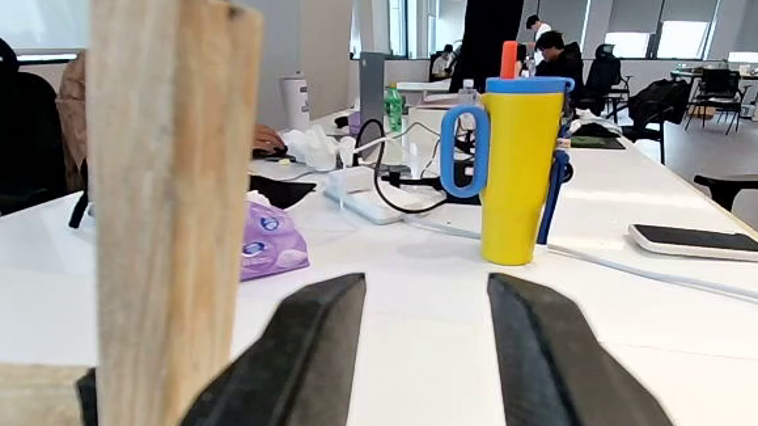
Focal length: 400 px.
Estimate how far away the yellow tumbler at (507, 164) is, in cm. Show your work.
True size ≈ 11.4 cm
Edges: (442, 149), (549, 175)
Size in pixels = √((549 − 442)² + (175 − 149)²) = 110 px
Depth = focal length × true size ÷ size in pixels = 400 × 11.4 ÷ 110 = 41.5 cm
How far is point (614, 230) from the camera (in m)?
0.50
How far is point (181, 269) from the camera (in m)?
0.08
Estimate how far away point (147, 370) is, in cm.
9.1
